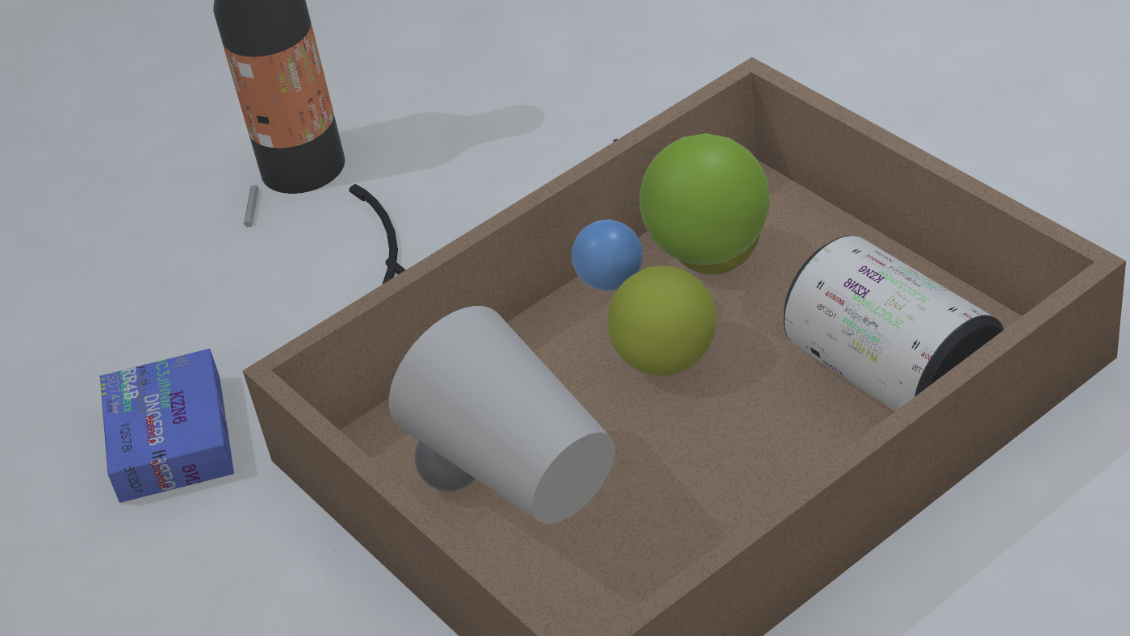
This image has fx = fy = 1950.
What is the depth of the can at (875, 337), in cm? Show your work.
Physical size: about 7.2 cm
Edges: (848, 379), (918, 273)
Size in pixels = sqrt((918 - 848)^2 + (379 - 273)^2) = 127 px
Distance = focal length * physical size / size in pixels = 1950 * 7.2 / 127 = 110.6 cm
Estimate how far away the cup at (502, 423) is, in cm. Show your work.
Physical size: about 12.5 cm
Edges: (418, 339), (584, 506)
Size in pixels = sqrt((584 - 418)^2 + (506 - 339)^2) = 235 px
Distance = focal length * physical size / size in pixels = 1950 * 12.5 / 235 = 103.7 cm
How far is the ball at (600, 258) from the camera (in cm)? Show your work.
Physical size: about 4.2 cm
Edges: (579, 276), (633, 231)
Size in pixels = sqrt((633 - 579)^2 + (276 - 231)^2) = 70 px
Distance = focal length * physical size / size in pixels = 1950 * 4.2 / 70 = 117.0 cm
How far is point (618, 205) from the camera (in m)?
1.236
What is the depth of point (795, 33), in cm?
141.6
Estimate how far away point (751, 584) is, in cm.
98.7
